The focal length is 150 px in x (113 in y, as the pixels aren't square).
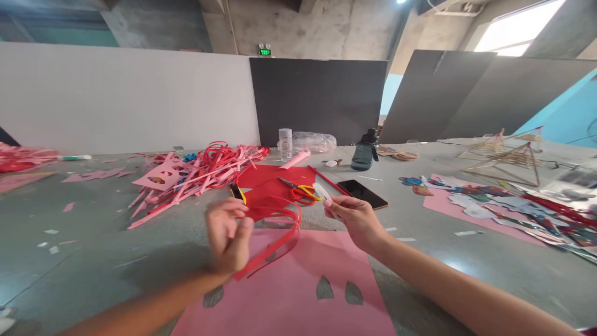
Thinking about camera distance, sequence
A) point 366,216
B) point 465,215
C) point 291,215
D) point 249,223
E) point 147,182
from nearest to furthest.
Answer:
point 249,223 < point 366,216 < point 291,215 < point 465,215 < point 147,182

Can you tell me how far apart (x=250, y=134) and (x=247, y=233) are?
32.65 inches

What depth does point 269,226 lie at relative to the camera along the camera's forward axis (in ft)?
1.20

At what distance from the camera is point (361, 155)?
23.29 inches

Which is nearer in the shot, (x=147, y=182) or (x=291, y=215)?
(x=291, y=215)

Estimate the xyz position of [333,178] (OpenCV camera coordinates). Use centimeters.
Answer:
(14.1, 5.2, 57.6)

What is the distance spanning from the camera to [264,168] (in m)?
0.64

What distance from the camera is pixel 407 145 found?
1.00 m

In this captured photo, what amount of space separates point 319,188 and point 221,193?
361 mm

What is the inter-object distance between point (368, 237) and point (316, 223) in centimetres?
15.3

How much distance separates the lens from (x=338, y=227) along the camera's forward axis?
362mm

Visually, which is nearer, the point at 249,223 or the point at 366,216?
the point at 249,223

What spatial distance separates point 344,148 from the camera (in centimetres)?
94.4

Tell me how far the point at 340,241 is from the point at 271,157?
1.944 ft

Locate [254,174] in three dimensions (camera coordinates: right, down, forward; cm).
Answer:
(-17.0, 3.1, 59.2)

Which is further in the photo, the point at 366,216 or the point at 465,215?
the point at 465,215

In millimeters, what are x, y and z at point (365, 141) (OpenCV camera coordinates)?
(270, -139, 577)

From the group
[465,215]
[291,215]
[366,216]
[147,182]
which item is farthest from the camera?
[147,182]

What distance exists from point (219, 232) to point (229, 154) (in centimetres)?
48.3

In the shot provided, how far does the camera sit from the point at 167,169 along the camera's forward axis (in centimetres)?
56.4

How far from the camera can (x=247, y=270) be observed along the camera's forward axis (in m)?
0.23

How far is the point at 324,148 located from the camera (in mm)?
824

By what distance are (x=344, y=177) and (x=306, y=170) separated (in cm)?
15.9
